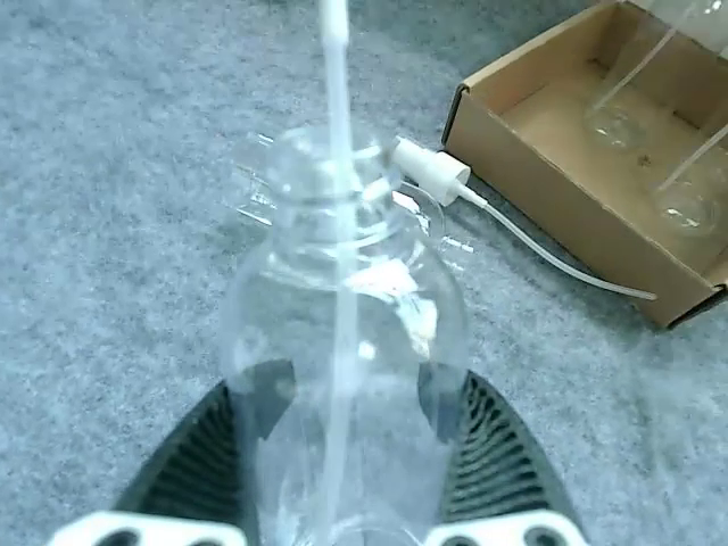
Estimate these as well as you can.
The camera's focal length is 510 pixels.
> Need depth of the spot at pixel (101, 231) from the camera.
23.4 centimetres
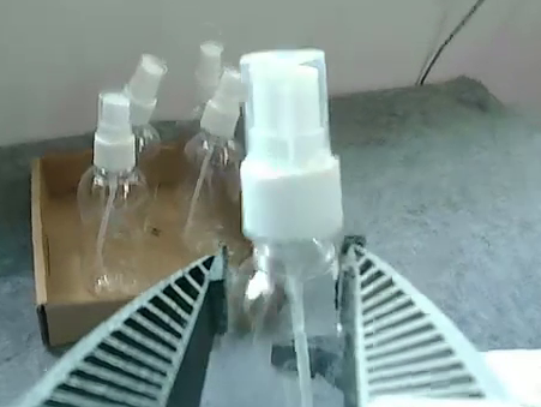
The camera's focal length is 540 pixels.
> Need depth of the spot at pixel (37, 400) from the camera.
8.4 centimetres
